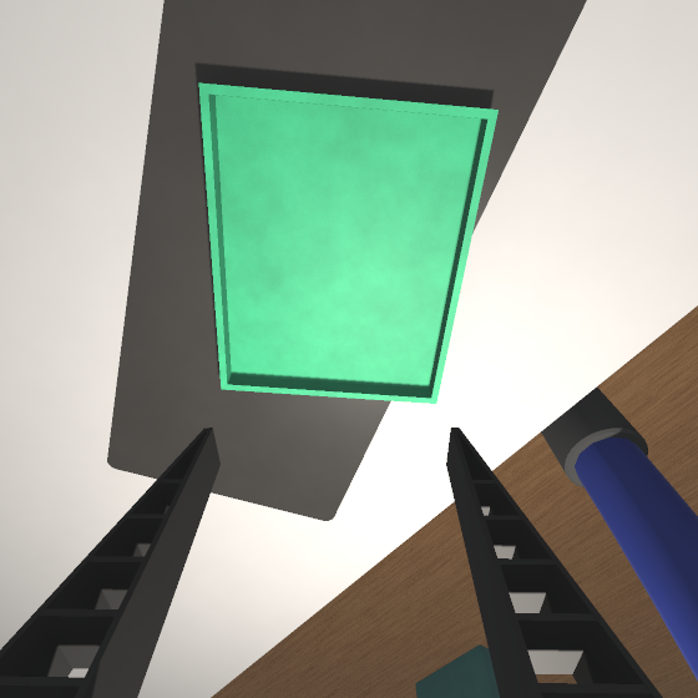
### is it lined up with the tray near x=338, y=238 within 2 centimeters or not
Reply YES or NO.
YES.

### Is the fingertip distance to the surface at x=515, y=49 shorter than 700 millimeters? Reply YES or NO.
YES.

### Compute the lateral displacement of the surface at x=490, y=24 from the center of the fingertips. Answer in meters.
right 0.104

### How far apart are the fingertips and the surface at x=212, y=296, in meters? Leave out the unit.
0.298

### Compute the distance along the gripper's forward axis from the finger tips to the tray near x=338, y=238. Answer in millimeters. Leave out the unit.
263

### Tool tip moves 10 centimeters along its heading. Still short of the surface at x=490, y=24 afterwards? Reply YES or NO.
YES.

